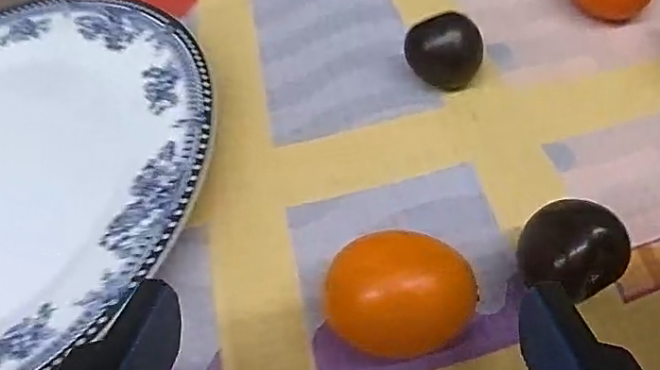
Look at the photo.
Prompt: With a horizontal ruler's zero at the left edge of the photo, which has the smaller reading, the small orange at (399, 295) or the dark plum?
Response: The small orange.

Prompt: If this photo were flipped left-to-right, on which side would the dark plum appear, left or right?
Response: Left.

